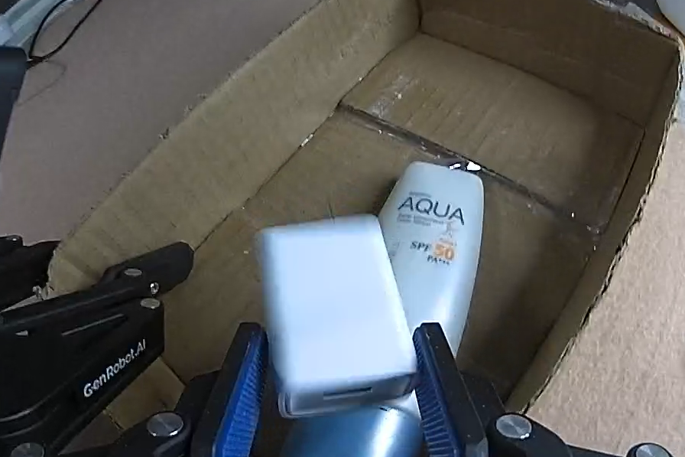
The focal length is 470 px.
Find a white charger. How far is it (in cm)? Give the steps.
Location: (333, 309)
Edge pixels: (319, 221), (351, 406)
Size in pixels = √((351 - 319)² + (406 - 221)²) = 188 px
Real size ≈ 4.9 cm
Distance = focal length × real size / size in pixels = 470 × 4.9 / 188 = 12.2 cm
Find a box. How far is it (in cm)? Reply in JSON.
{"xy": [431, 57], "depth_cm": 26.7}
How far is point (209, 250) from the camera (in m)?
0.223
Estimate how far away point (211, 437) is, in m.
0.074
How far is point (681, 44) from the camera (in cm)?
16.3
